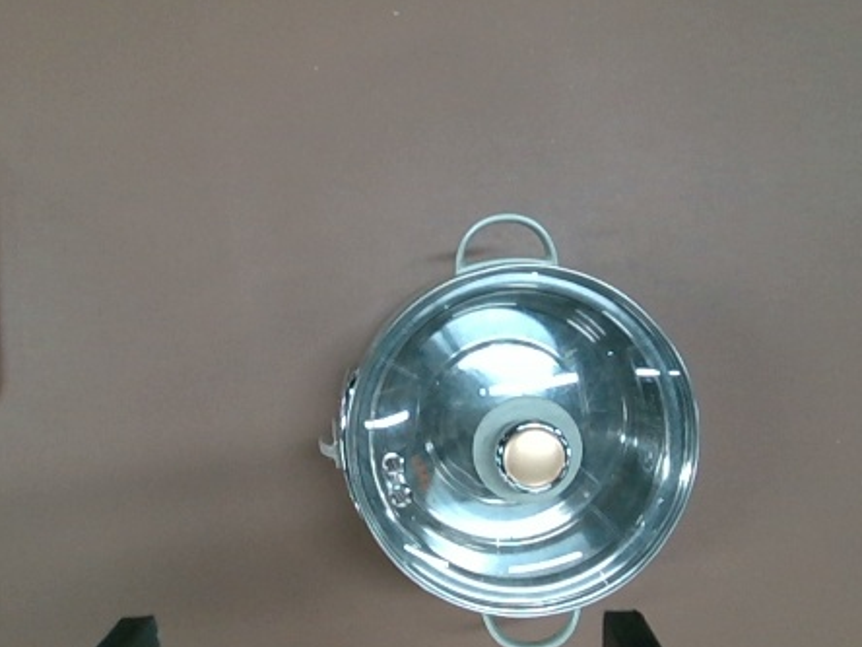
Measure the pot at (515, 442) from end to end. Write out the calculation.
Actual size ≈ 24.7 cm
Edge pixels: (403, 572), (637, 307)
Size in pixels = √((637 − 403)² + (572 − 307)²) = 354 px
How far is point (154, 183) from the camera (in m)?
0.63
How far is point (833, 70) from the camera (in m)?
0.64
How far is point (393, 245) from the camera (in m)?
0.64
